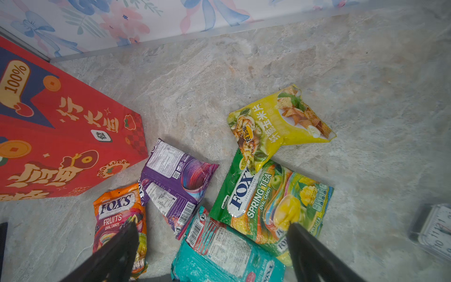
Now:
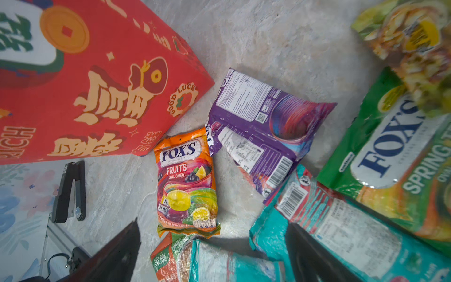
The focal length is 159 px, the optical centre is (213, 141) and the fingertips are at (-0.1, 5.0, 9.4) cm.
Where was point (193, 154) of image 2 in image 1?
[128, 205]
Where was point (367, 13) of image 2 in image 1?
[231, 114]
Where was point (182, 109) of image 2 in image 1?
[113, 173]
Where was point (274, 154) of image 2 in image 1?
[183, 200]
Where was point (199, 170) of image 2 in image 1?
[132, 218]
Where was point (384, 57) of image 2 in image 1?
[238, 140]
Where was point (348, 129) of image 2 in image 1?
[224, 181]
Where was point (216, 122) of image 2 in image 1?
[146, 179]
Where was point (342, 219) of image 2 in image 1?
[222, 240]
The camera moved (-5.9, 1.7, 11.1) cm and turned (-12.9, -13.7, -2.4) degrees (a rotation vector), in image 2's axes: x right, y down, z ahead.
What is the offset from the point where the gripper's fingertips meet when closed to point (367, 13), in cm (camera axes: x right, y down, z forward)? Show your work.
Match in image 1: (231, 114)
Lens distortion: small
Corrected for the turn = (231, 114) rotated by (12.9, 13.7, 2.4) degrees = (276, 74)
Shift in x = 276 - 367 = -91 px
Pixels from centre = 276 - 213 = 63 px
Depth = (focal length * move right - pixels from centre * move ahead) / shift = (159 * (-5.9) - 63 * 11.1) / (-91) = (-938.1 - 699.3) / (-91) = -1637.4 / (-91) = 18.0 cm
Right of the camera: about 17.5 cm
Down from the camera: about -13.6 cm
From the fingertips = (right, down, depth) - fingertips = (17.5, -13.6, 18.0) - (-0.1, 5.0, 9.4) = (17.6, -18.6, 8.6) cm
Between the fingers? no
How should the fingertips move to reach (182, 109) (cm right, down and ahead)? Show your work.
Match in image 1: (113, 173)
Lens distortion: small, but non-square pixels can throw off triangulation
Depth: about 26.8 cm
Right of the camera: about -5.3 cm
Down from the camera: about -5.1 cm
From the fingertips = (right, down, depth) - fingertips = (-5.3, -5.1, 26.8) - (-0.1, 5.0, 9.4) = (-5.2, -10.1, 17.4) cm
Between the fingers? no
